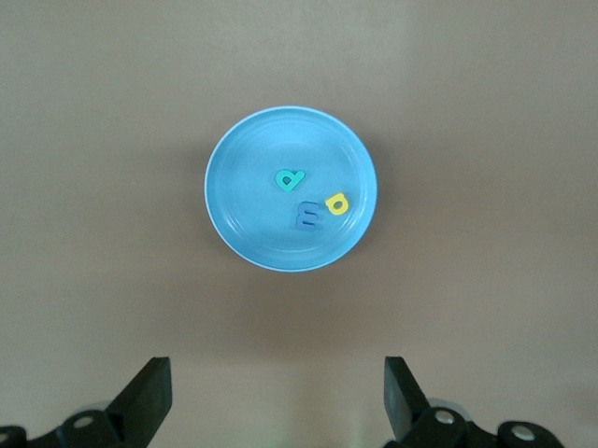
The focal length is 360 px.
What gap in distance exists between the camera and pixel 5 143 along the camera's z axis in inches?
16.27

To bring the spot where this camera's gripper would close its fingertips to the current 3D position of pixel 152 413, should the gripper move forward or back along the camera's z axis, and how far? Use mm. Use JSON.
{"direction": "back", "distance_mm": 33}

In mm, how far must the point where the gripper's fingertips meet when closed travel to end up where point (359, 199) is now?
297

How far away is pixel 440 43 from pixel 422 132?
9.3 cm

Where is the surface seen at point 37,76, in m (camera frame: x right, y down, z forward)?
(-0.285, -0.165, 0.388)

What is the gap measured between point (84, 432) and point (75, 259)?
43.8 centimetres

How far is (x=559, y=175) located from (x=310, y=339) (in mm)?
385

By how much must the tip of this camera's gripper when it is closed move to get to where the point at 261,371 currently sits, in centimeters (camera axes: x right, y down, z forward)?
(-5.1, 15.1, 37.5)

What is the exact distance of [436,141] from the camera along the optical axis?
422mm

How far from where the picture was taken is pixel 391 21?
1.233 feet

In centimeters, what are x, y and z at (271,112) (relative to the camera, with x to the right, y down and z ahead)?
(-3.3, -12.4, 38.6)

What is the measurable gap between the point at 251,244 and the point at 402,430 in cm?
34.5

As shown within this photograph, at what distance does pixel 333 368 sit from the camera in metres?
0.539

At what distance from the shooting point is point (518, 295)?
19.69 inches

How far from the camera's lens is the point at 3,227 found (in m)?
0.450

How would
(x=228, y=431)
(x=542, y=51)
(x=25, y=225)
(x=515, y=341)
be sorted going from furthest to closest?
(x=228, y=431) > (x=515, y=341) > (x=25, y=225) > (x=542, y=51)

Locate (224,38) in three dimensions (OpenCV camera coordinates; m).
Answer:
(-0.081, -0.200, 0.379)

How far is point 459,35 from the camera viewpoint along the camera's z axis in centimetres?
38.2

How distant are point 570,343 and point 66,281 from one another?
2.362ft

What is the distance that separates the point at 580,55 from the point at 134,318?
632 mm

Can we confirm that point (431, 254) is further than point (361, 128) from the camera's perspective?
Yes

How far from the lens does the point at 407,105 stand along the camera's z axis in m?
0.407

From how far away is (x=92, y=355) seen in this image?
1.717 ft

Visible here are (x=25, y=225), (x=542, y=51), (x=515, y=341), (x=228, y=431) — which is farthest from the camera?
(x=228, y=431)

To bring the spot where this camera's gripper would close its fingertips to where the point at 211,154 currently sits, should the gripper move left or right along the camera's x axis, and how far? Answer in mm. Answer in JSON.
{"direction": "left", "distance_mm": 95}

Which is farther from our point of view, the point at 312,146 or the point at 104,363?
the point at 104,363

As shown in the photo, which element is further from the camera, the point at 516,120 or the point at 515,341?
the point at 515,341
